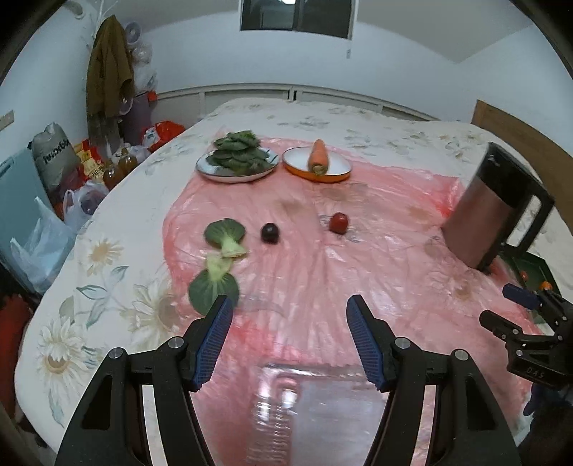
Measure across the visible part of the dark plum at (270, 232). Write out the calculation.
Physical size ~ 3.1 cm
Opposite edges: (270, 222), (270, 244)
Apparent size = 244 - 222 = 22 px
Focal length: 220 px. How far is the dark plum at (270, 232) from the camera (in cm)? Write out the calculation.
Distance = focal length * physical size / apparent size = 220 * 3.1 / 22 = 31.0 cm
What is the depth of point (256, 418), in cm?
15.6
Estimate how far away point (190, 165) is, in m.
0.48
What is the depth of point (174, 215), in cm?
33.0
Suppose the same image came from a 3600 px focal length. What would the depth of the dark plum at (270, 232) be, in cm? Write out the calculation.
Distance = focal length * physical size / apparent size = 3600 * 3.1 / 22 = 507.3 cm
